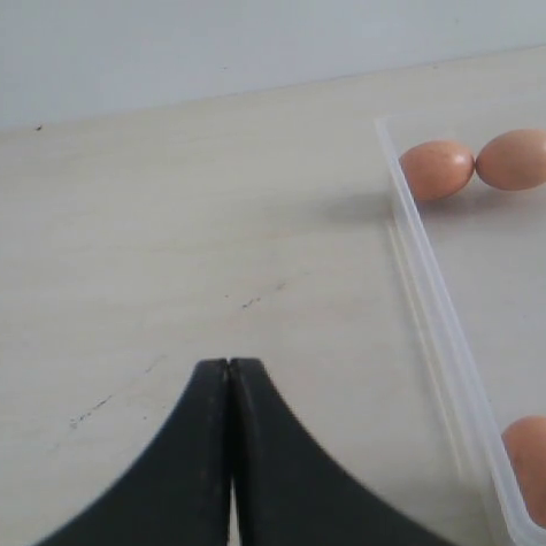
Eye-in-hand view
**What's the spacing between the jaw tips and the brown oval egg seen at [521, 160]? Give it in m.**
0.342

